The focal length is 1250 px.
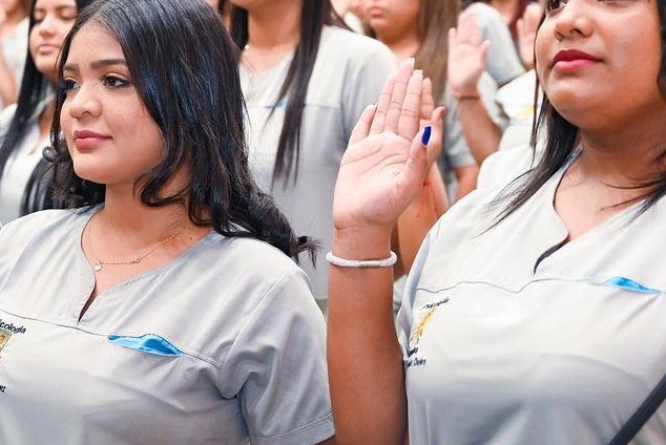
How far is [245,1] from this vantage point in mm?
2964

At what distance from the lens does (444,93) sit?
12.1ft

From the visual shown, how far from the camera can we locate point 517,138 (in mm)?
3282

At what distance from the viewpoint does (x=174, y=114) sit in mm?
1738

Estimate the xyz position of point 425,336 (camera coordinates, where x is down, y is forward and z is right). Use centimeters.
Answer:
(13, 149, 11)

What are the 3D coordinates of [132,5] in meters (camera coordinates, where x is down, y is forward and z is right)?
(-0.31, 1.75, -0.28)

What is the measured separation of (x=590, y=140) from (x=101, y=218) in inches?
28.4

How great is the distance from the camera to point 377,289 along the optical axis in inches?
59.9

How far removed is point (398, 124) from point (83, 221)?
0.54 metres

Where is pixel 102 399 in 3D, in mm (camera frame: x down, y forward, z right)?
(225, 1592, -293)

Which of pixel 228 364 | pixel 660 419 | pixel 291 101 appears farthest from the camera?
pixel 291 101

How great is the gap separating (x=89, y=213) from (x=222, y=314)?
13.3 inches

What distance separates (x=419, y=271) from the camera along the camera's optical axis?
1636mm

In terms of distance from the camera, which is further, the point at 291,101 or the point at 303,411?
the point at 291,101

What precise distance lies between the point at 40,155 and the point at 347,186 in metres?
1.78

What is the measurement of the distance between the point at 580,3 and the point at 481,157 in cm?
204

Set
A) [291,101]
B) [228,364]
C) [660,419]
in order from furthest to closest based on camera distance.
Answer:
[291,101] > [228,364] > [660,419]

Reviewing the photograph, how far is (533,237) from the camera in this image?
1504mm

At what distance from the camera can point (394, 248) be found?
2.87 meters

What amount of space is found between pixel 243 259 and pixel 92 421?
11.6 inches

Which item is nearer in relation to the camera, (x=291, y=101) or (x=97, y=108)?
(x=97, y=108)

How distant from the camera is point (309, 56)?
292cm

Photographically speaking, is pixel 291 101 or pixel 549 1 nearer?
pixel 549 1
